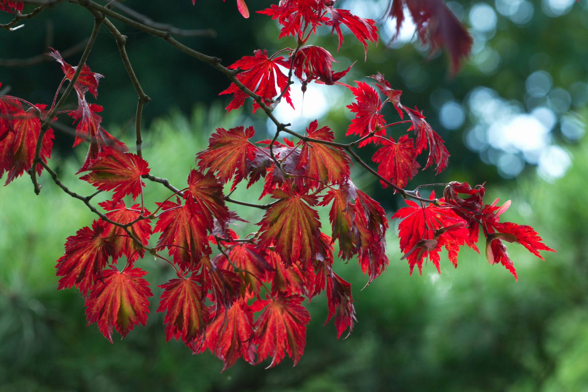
<question>Please work out how wide the bright red leaf at x=292, y=226 is. (Unit: cm)</question>
<answer>7.5 centimeters or so.</answer>
<question>How long is it, the tree branch at x=61, y=101, in cm?</question>
<answer>Maybe 19.5 centimeters.</answer>
<question>The red maple leaf at x=370, y=236 vs the thin branch fork at x=133, y=80: which is larger in real life?</question>
<answer>The thin branch fork, in real size.</answer>
<question>Estimate the tree branch at x=61, y=101's real width, not how big it looks in the image. (Unit: cm)</question>
<answer>About 0.5 centimeters across.</answer>
